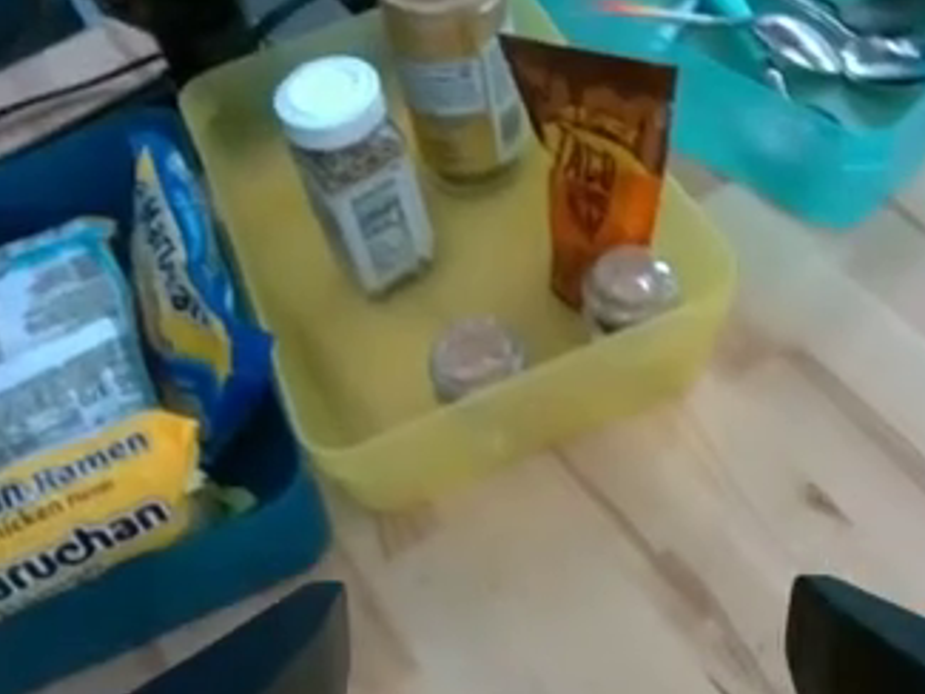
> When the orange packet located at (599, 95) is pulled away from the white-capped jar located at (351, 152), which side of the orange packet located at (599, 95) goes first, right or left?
right
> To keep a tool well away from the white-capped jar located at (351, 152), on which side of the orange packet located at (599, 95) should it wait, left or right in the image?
right
